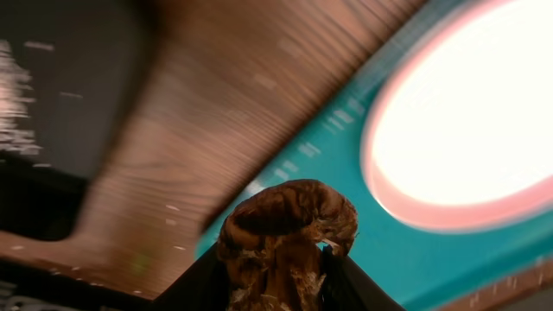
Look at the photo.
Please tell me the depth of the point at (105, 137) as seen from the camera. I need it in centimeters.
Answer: 19.5
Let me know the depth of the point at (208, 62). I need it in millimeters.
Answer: 169
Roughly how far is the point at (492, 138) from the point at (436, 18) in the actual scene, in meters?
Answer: 0.103
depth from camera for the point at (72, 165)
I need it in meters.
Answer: 0.207
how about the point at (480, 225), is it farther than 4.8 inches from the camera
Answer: Yes
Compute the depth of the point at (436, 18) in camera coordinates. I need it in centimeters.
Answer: 15.8
